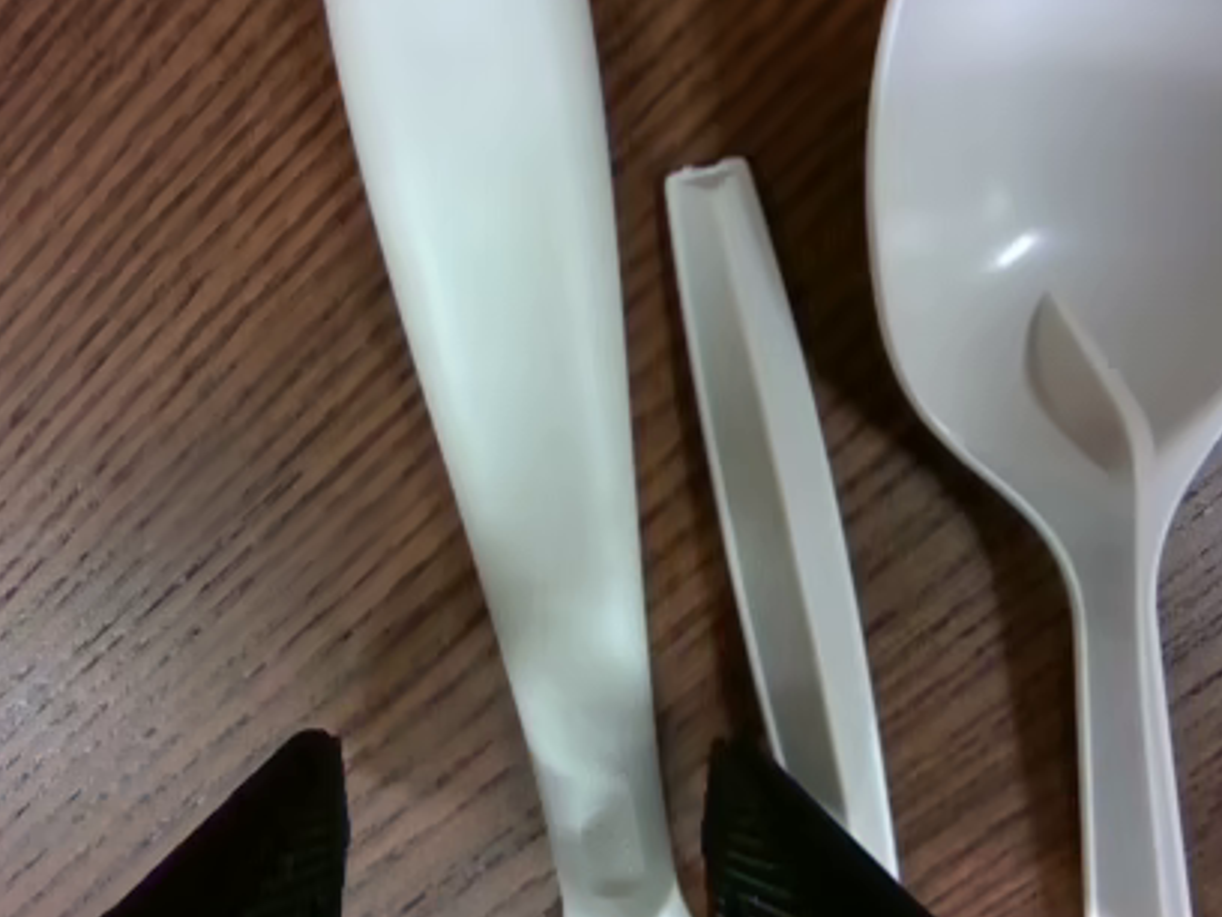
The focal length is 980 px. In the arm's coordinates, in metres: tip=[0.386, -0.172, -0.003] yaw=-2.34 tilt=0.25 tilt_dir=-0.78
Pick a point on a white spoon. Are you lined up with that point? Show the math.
White spoon: at (1103, 142)
Where the gripper would land: (522, 755)
Gap right in the picture ≈ 0.050 m
Gap up in the picture ≈ 0.061 m
Picture right, in the arm's axes = (cos(yaw), sin(yaw)) = (cos(-2.34), sin(-2.34)) = (-0.696, -0.718)
Picture up, in the arm's axes = (-sin(yaw), cos(yaw)) = (0.718, -0.696)
Move = gap right * picture right + gap up * picture up = 0.050 * (-0.696, -0.718) + 0.061 * (0.718, -0.696) = (0.009, -0.078) m
Target = tip + move = (0.386, -0.172) + (0.009, -0.078) = (0.395, -0.250) m
Distance to move = sqrt(0.009^2 + (-0.078)^2) = 0.079 m
Lined up (within 0.02 m)? 0.079 >= 0.02, so no
